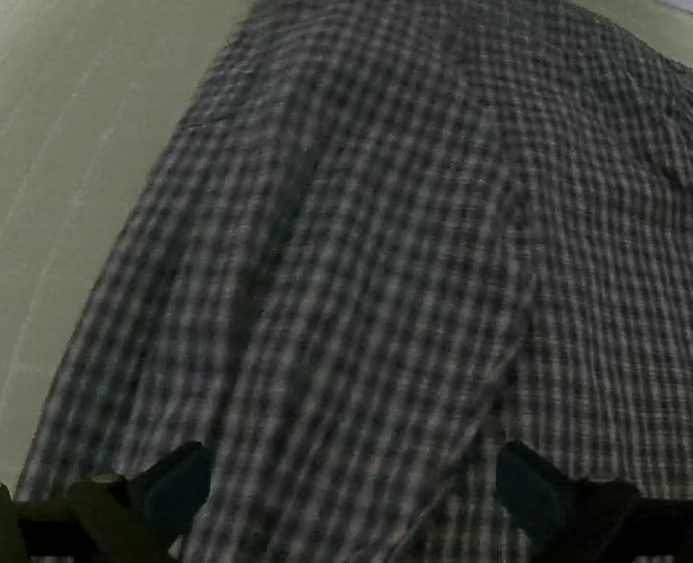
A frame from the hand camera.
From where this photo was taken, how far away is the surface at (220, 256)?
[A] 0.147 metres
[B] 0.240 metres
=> B
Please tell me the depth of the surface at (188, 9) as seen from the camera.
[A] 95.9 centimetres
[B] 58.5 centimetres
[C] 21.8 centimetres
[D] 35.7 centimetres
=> D
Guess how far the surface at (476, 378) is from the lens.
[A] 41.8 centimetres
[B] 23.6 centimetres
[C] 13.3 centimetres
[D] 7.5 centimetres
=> B
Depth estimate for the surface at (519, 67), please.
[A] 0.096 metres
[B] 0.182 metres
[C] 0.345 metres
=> C
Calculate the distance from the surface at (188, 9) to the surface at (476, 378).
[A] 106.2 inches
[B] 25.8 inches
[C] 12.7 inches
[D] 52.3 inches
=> C
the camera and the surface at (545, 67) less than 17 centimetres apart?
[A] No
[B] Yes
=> A
